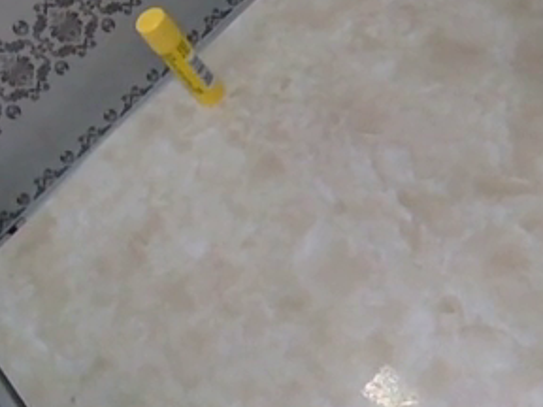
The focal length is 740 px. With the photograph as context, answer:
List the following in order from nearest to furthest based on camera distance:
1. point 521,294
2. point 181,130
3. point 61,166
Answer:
point 521,294, point 181,130, point 61,166

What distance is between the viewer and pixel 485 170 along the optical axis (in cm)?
53.5

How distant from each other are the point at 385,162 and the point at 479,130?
0.078m

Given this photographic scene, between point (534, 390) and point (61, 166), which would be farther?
point (61, 166)

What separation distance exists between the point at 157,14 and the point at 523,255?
1.137 feet

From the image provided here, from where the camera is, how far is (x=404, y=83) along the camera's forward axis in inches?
23.93

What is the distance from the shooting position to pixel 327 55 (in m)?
0.661

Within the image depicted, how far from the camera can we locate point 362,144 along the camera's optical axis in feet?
1.952

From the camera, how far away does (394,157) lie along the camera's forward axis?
22.67 inches

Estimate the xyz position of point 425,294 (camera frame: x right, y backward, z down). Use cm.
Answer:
(10.7, -50.9, 6.4)

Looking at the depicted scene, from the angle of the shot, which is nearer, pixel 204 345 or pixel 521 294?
pixel 521 294

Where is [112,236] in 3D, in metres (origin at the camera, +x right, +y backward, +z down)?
(-0.133, -0.660, 0.028)

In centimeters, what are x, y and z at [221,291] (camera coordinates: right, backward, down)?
(-3.6, -58.4, 6.7)

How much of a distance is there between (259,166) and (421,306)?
19.6cm

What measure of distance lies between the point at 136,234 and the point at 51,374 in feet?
0.416

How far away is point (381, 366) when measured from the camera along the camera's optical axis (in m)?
0.497

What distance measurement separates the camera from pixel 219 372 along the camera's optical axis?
549 millimetres

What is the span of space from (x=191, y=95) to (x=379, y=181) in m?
0.224

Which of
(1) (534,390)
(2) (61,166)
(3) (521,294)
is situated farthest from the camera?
(2) (61,166)

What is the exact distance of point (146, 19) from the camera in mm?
619

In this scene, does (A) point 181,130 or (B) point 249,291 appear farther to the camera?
(A) point 181,130

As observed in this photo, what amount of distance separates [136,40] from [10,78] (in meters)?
0.126

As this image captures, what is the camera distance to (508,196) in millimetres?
517
